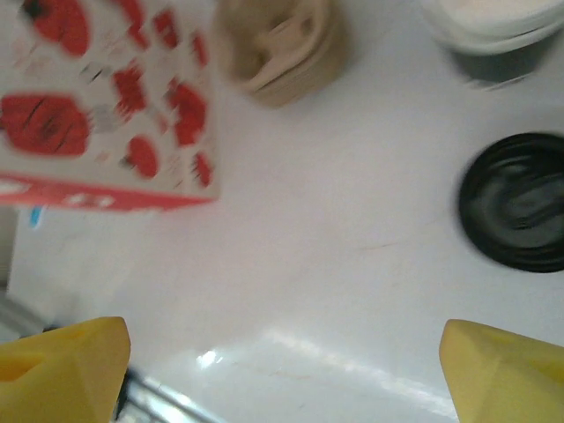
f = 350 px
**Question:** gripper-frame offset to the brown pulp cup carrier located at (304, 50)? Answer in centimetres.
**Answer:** It's 1.4 cm to the right, 6.4 cm up and 21.1 cm forward in the gripper's frame.

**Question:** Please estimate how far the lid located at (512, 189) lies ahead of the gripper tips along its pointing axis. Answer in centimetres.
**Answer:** 15.0 cm from the fingertips.

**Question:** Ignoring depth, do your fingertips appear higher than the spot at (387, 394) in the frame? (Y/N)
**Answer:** Y.

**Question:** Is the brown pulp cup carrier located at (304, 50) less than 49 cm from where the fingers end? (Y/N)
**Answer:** Y.

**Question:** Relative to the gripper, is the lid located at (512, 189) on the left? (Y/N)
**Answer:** N.

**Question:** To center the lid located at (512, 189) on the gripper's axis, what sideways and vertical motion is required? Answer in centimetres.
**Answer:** In the tool frame, pointing the fingers straight at the lid located at (512, 189) calls for a shift of 15.7 cm to the right and 2.0 cm down.

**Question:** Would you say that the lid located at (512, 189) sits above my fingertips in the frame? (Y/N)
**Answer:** Y.

